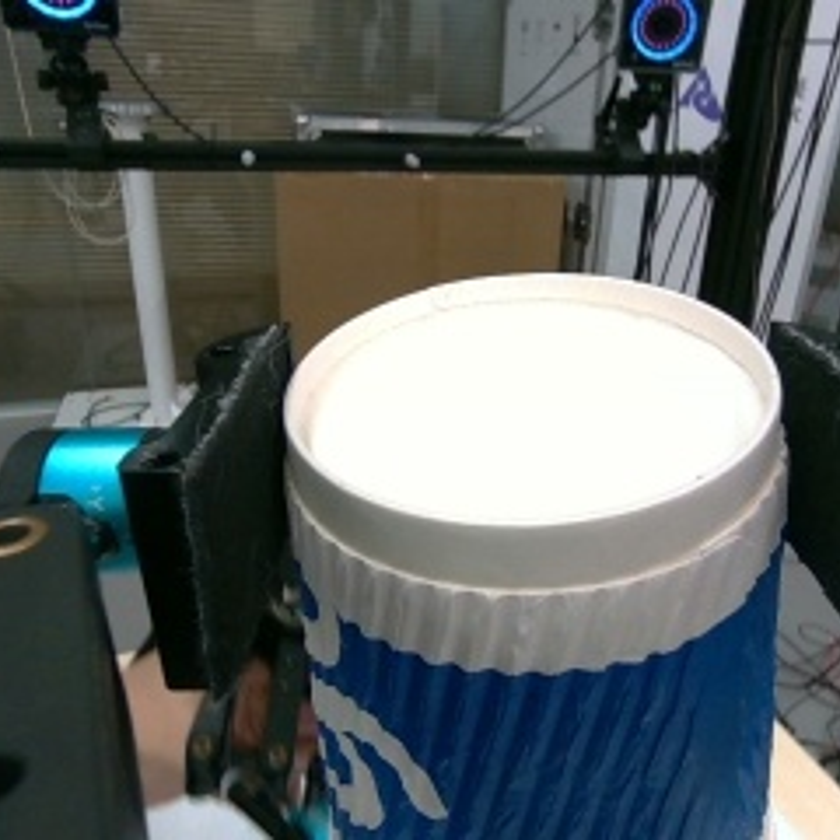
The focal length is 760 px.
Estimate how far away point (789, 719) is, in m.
1.516
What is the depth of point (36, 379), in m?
2.435
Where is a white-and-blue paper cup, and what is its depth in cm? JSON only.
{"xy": [537, 474], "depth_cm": 8.5}
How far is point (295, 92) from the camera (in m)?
2.147
